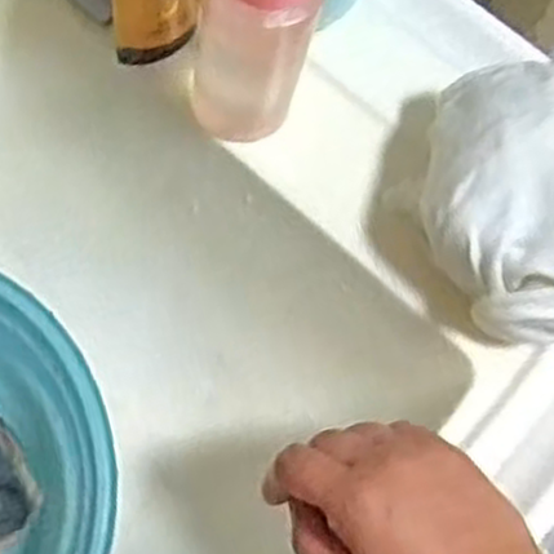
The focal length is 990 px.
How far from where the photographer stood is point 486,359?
1.682 feet

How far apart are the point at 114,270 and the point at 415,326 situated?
193mm

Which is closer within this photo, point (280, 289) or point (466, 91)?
point (466, 91)

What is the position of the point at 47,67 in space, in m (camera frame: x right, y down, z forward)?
(-0.132, -0.121, 0.557)

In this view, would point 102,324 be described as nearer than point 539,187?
No

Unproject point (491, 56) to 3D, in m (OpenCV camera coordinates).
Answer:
(0.113, -0.117, 0.529)

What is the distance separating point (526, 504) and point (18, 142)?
13.58 inches

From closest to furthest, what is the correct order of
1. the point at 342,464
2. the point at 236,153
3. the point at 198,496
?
the point at 342,464 < the point at 236,153 < the point at 198,496

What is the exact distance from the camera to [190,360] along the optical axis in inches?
23.57

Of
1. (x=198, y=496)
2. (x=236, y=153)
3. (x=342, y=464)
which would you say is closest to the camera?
(x=342, y=464)

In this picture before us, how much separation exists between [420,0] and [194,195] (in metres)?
0.16

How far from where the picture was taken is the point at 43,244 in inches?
24.13

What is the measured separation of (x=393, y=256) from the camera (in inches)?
20.42

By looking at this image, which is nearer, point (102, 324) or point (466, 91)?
point (466, 91)

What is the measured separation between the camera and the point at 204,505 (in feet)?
1.88

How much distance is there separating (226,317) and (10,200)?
0.16m

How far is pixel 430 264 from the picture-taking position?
20.23 inches

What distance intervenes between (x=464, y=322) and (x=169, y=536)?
0.21 m

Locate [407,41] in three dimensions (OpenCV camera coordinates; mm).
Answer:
(71, -127, 538)

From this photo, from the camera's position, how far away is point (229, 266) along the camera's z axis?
56.3 centimetres

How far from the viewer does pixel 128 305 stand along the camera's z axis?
60.8cm

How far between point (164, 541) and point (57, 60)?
27.9cm

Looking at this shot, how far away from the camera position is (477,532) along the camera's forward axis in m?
0.44
